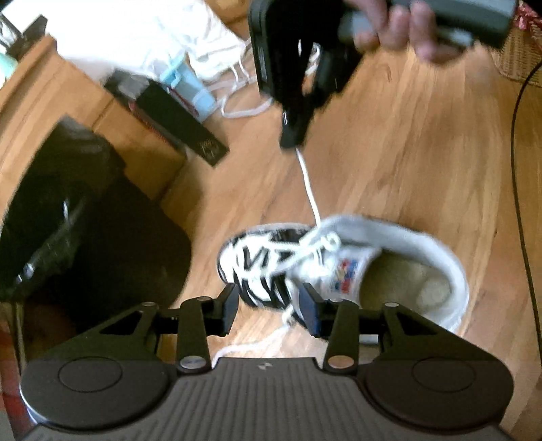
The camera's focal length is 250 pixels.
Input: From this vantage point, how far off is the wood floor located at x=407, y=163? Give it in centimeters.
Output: Somewhere near 28.6 centimeters.
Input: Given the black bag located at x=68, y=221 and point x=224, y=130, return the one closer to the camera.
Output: The black bag located at x=68, y=221, by the look of it.
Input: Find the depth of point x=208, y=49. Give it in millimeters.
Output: Depth: 664 millimeters.
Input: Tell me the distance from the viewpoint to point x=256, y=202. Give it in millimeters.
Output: Estimated at 396 millimeters.
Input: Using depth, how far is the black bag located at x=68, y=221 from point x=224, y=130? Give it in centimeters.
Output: Around 41.9 centimeters, point to point.
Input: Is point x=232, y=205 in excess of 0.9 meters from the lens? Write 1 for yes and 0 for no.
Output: 0
